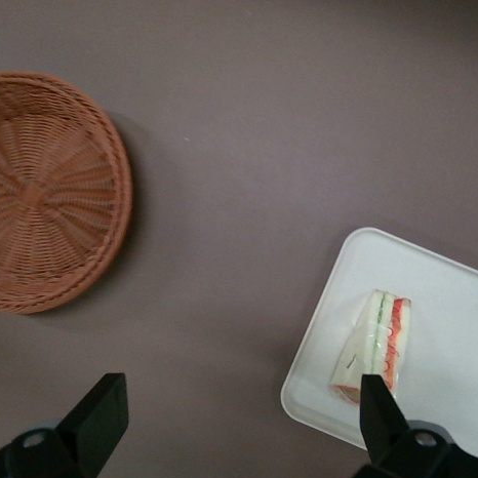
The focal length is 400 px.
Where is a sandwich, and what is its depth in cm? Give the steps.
Pixel: (375, 344)
Edge pixels: (354, 403), (395, 295)
Apparent span = sqrt((395 - 354)**2 + (403 - 295)**2) = 116 px
True span ~ 14.8 cm
Distance = focal length * true span / apparent span = 400 * 14.8 / 116 = 51.0 cm
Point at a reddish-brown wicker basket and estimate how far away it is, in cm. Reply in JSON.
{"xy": [28, 191], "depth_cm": 52.2}
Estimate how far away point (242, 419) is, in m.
0.520
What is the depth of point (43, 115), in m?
0.515
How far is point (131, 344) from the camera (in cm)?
52.7
